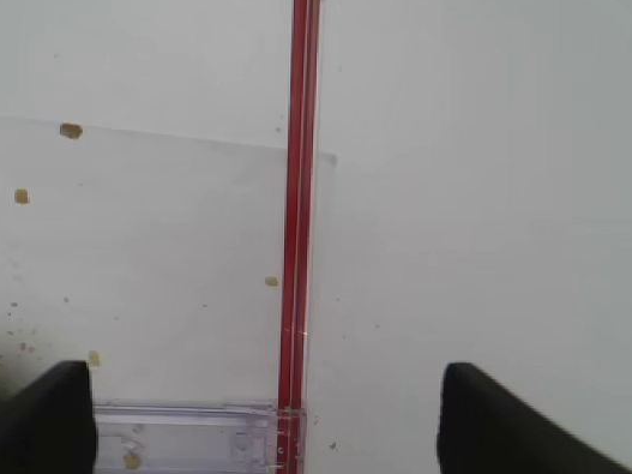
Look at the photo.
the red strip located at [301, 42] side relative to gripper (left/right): right
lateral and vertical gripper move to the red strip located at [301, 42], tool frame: 1 cm right, then 6 cm up
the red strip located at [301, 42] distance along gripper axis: 15 cm
